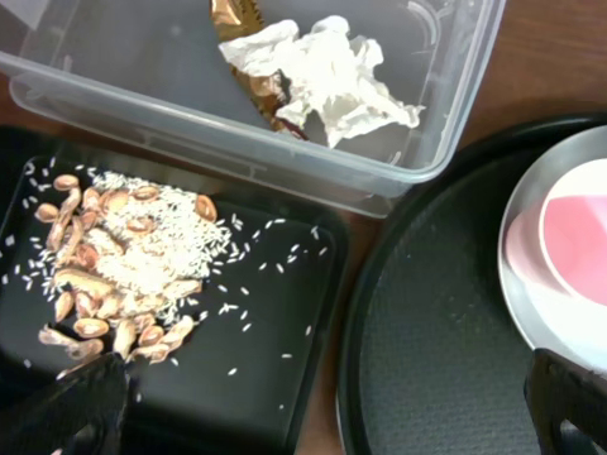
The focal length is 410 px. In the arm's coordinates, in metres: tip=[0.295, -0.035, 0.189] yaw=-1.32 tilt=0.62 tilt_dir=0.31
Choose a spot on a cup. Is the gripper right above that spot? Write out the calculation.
Cup: at (603, 244)
Spot straight below the gripper: (340, 324)
Gap right in the image ≈ 0.163 m
Gap up in the image ≈ 0.050 m
Image right, in the arm's axes = (cos(yaw), sin(yaw)) = (cos(-1.32), sin(-1.32)) = (0.248, -0.969)
Image up, in the arm's axes = (-sin(yaw), cos(yaw)) = (0.969, 0.248)
Move = gap right · image right + gap up · image up = 0.163 · (0.248, -0.969) + 0.050 · (0.969, 0.248) = (0.089, -0.146) m
Target = tip + move = (0.295, -0.035) + (0.089, -0.146) = (0.384, -0.181) m
Length of the move = √(0.089² + (-0.146)²) = 0.171 m
Lined up (within 0.02 m)? 0.171 ≥ 0.02, so no
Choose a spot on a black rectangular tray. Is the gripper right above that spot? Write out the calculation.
Black rectangular tray: at (208, 411)
Spot straight below the gripper: (340, 324)
Gap right in the image ≈ -0.091 m
Gap up in the image ≈ -0.060 m
Image right, in the arm's axes = (cos(yaw), sin(yaw)) = (cos(-1.32), sin(-1.32)) = (0.248, -0.969)
Image up, in the arm's axes = (-sin(yaw), cos(yaw)) = (0.969, 0.248)
Move = gap right · image right + gap up · image up = -0.091 · (0.248, -0.969) + (-0.060) · (0.969, 0.248) = (-0.081, 0.073) m
Target = tip + move = (0.295, -0.035) + (-0.081, 0.073) = (0.214, 0.038) m
Length of the move = √((-0.081)² + 0.073²) = 0.109 m
Lined up (within 0.02 m)? 0.109 ≥ 0.02, so no
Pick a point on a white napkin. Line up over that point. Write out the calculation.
White napkin: at (325, 62)
Spot straight below the gripper: (340, 324)
Gap right in the image ≈ -0.009 m
Gap up in the image ≈ 0.170 m
Image right, in the arm's axes = (cos(yaw), sin(yaw)) = (cos(-1.32), sin(-1.32)) = (0.248, -0.969)
Image up, in the arm's axes = (-sin(yaw), cos(yaw)) = (0.969, 0.248)
Move = gap right · image right + gap up · image up = -0.009 · (0.248, -0.969) + 0.170 · (0.969, 0.248) = (0.162, 0.051) m
Target = tip + move = (0.295, -0.035) + (0.162, 0.051) = (0.457, 0.016) m
Length of the move = √(0.162² + 0.051²) = 0.170 m
Already lined up (within 0.02 m)? 0.170 ≥ 0.02, so no
